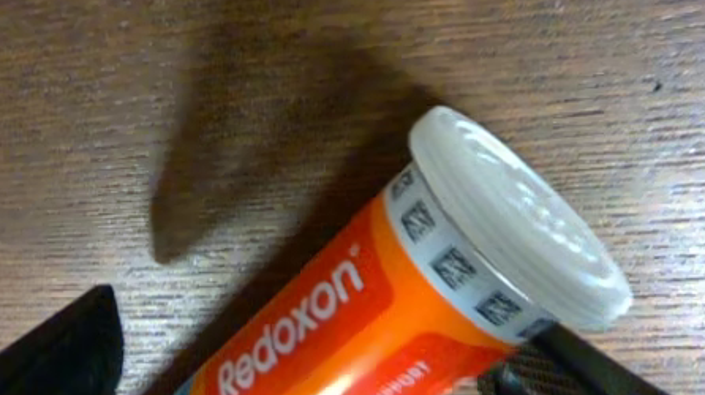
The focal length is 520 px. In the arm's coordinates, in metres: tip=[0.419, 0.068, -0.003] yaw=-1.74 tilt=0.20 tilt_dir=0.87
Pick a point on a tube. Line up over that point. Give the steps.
Tube: pixel (429, 270)
Spot straight below the gripper: (297, 310)
Error right in the picture: about 0.021 m
Error up in the picture: about 0.027 m
Picture right, in the arm's axes = (cos(yaw), sin(yaw)) = (cos(-1.74), sin(-1.74)) = (-0.168, -0.986)
Picture up, in the arm's axes = (-sin(yaw), cos(yaw)) = (0.986, -0.168)
Move = error right * picture right + error up * picture up = 0.021 * (-0.168, -0.986) + 0.027 * (0.986, -0.168) = (0.023, -0.025) m
New position = tip + move = (0.419, 0.068) + (0.023, -0.025) = (0.442, 0.043) m
Length of the move = sqrt(0.023^2 + (-0.025)^2) = 0.034 m
Lined up already (within 0.02 m)? 0.034 >= 0.02, so no
